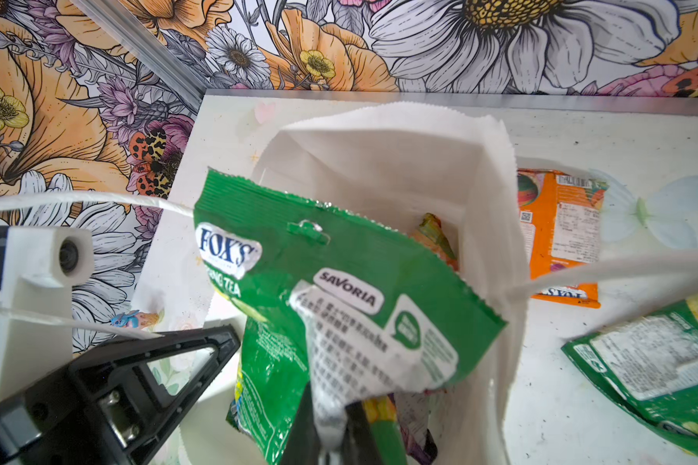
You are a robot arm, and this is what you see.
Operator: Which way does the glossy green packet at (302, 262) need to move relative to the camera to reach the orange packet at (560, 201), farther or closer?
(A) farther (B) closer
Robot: (A) farther
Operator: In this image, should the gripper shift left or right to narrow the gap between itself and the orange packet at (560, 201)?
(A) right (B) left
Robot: (A) right
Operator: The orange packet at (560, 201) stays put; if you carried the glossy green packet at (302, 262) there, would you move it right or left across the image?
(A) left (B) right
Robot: (B) right
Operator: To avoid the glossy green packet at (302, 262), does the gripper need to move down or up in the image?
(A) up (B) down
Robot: (B) down
